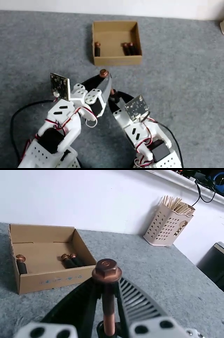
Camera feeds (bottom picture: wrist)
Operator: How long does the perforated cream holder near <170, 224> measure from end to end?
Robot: Estimated 0.193 m.
